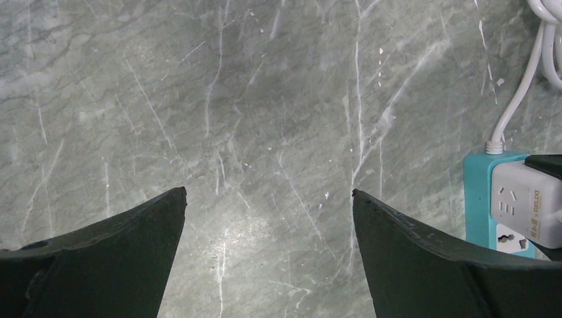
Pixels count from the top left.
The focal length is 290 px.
If the white adapter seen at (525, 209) slid sideways at a constant speed, which way, right or left, would get it out of the photo later? Answer: left
I want to add a text label beside the teal power strip on its side facing the gripper. Should it go to the left or right of the teal power strip? Answer: left
From the camera's perspective, if the gripper moves sideways to knock the white adapter aside, is the gripper side farthest from the white adapter its left or right? Answer: left
